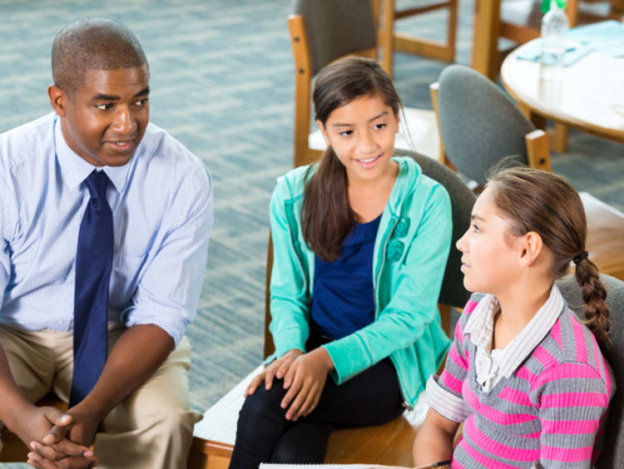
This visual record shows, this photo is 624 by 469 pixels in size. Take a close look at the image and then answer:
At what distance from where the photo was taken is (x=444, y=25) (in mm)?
10319

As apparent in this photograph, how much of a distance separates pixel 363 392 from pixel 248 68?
613 centimetres

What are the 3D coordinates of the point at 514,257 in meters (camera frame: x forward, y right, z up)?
(2.35, 0.32, -0.04)

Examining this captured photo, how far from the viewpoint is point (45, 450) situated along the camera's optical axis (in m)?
2.73

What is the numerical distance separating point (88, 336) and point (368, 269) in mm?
596

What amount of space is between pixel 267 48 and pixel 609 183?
348 centimetres

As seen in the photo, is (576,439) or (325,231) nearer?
(576,439)

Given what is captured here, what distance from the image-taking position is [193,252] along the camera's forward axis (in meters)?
3.18

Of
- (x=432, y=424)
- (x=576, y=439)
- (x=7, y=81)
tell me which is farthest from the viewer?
(x=7, y=81)

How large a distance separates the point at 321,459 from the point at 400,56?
668 cm

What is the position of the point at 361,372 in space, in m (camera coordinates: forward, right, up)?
(3.05, 0.10, -0.28)

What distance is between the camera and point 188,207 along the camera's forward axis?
3.17 metres

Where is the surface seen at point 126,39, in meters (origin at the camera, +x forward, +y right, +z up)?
(2.97, -0.36, 0.38)

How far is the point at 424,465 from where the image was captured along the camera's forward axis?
2580 mm

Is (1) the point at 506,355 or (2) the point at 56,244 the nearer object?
(1) the point at 506,355

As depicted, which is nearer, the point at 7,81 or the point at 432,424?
the point at 432,424

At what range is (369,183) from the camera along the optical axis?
3189 mm

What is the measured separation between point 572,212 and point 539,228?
0.20 feet

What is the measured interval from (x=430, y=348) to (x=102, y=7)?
7.82 meters

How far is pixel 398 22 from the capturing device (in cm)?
1057

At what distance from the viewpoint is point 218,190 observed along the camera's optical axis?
648cm

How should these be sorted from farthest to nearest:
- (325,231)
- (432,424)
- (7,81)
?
(7,81)
(325,231)
(432,424)

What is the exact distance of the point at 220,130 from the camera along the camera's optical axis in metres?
7.48
